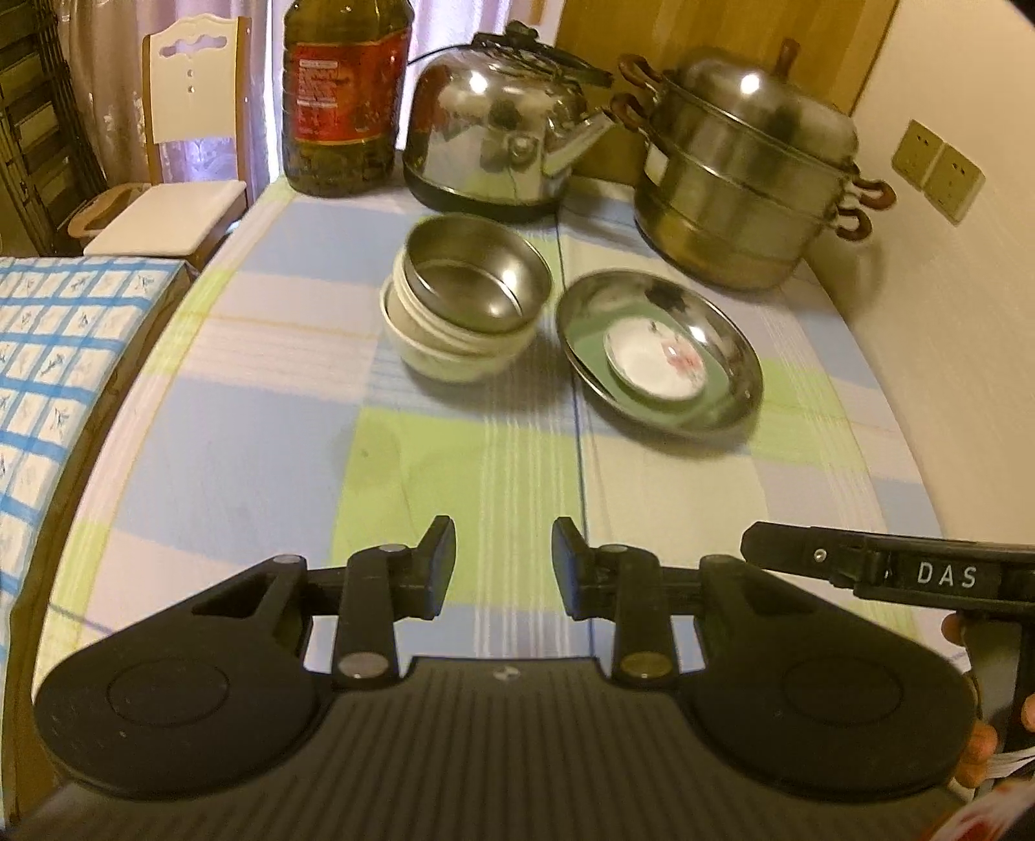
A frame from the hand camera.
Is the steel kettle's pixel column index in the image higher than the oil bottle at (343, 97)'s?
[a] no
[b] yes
b
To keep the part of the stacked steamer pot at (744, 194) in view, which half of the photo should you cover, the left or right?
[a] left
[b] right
a
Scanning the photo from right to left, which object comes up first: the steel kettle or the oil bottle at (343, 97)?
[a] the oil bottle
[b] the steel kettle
b
